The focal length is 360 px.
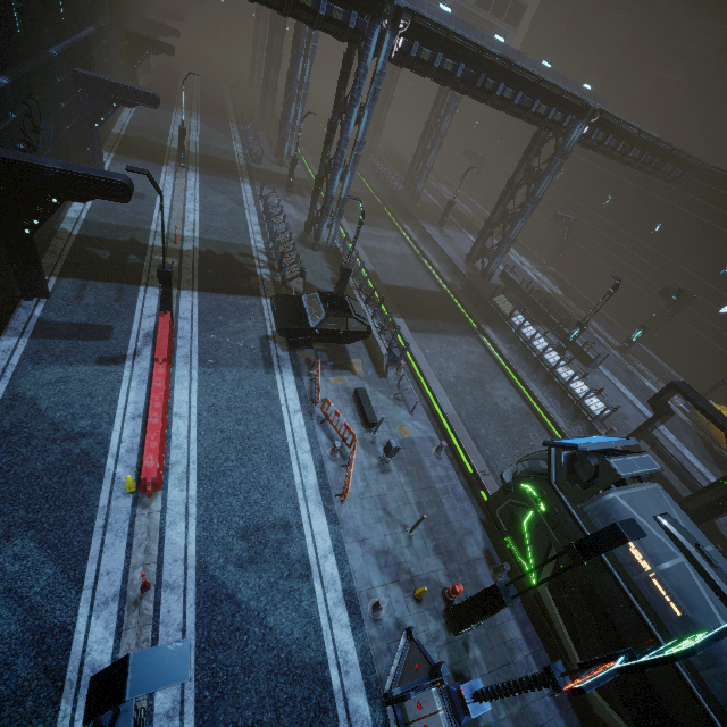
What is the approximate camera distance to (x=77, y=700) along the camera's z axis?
22.3 ft

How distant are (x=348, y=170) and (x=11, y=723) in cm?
2230

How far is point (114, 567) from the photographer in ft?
27.5

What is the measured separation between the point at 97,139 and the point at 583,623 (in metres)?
29.7

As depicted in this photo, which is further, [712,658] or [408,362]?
[408,362]

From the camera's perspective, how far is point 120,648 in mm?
7453

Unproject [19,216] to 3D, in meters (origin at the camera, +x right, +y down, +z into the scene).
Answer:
(-10.57, -4.52, 11.18)

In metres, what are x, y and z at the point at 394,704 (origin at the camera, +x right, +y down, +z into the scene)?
(0.70, 7.60, 8.09)

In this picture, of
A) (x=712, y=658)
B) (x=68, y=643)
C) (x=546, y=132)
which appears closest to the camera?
(x=68, y=643)

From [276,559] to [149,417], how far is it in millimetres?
5357

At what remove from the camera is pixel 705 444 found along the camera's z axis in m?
21.4

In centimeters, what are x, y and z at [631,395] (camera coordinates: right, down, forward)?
(1675, 203, 2277)

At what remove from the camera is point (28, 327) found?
12.2 metres

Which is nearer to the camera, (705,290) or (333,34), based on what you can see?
(333,34)

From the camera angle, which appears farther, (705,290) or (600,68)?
(600,68)

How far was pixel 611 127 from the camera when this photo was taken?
22531 mm

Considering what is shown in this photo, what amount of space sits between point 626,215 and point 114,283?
38419mm

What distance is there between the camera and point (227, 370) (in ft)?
44.9

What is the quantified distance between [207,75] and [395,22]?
48720 mm

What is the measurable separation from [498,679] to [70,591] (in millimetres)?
10326

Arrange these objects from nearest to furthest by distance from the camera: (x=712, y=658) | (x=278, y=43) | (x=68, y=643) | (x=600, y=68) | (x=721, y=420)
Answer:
(x=68, y=643) → (x=712, y=658) → (x=721, y=420) → (x=278, y=43) → (x=600, y=68)

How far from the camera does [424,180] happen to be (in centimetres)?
3728

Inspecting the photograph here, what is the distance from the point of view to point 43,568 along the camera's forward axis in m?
7.97
